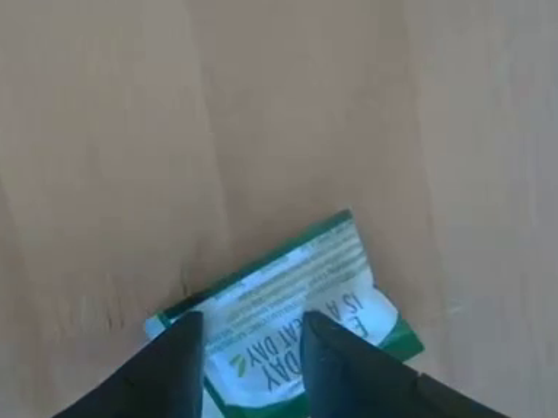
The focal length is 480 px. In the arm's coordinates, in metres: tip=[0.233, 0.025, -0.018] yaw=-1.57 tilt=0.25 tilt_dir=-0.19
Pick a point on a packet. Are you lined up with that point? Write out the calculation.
Packet: pixel (296, 292)
Where the gripper would land: (262, 334)
Gap right in the picture ≈ 0.007 m
Gap up in the picture ≈ 0.011 m
Picture right, in the arm's axes = (cos(yaw), sin(yaw)) = (cos(-1.57), sin(-1.57)) = (0.001, -1.000)
Picture up, in the arm's axes = (-sin(yaw), cos(yaw)) = (1.000, 0.001)
Move = gap right × picture right + gap up × picture up = 0.007 × (0.001, -1.000) + 0.011 × (1.000, 0.001) = (0.011, -0.007) m
New position = tip + move = (0.233, 0.025) + (0.011, -0.007) = (0.244, 0.018) m
Distance to move = √(0.011² + (-0.007)²) = 0.013 m
Lined up (within 0.02 m)? 0.013 < 0.02, so yes
